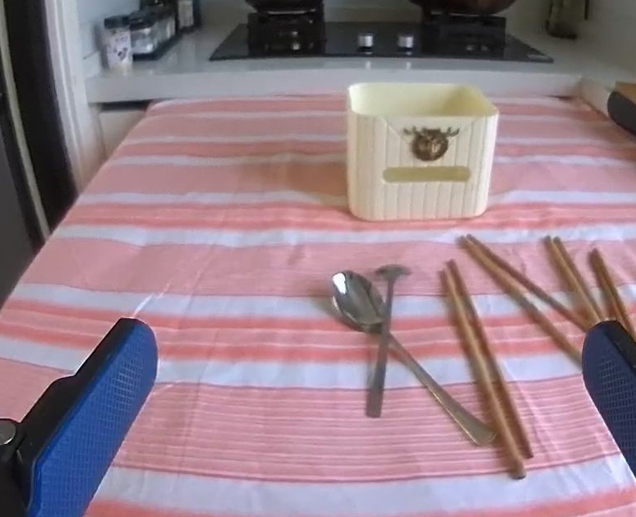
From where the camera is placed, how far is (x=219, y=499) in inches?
11.57

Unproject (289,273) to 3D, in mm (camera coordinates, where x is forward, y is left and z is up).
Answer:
(489, 27, -14)

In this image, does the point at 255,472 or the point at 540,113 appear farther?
the point at 540,113

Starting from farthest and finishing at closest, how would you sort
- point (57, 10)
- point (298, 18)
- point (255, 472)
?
point (298, 18)
point (57, 10)
point (255, 472)

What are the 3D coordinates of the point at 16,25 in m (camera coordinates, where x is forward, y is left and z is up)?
(0.759, 0.583, 0.406)

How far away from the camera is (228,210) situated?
1.921ft

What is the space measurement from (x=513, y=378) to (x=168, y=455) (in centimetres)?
25.9

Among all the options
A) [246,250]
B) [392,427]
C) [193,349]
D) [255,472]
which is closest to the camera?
[255,472]

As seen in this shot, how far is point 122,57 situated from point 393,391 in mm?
884

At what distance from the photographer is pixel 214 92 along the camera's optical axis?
0.91 metres

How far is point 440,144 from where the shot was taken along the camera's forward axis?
0.51 meters

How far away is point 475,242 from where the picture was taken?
1.691 feet

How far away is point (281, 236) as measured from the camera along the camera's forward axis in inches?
21.31

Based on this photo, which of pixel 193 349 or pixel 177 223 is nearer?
pixel 193 349

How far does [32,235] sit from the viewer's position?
103.4cm

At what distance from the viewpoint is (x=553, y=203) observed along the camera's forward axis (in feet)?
1.89

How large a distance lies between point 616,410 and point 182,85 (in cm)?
94.7

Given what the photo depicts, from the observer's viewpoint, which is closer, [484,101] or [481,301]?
[481,301]

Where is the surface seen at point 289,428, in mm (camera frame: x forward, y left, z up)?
(343, 21, -120)

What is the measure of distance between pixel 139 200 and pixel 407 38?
68.6 cm

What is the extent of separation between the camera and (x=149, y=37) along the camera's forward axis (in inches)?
38.81

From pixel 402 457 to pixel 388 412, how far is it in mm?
41

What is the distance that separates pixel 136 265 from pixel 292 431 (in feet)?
0.83
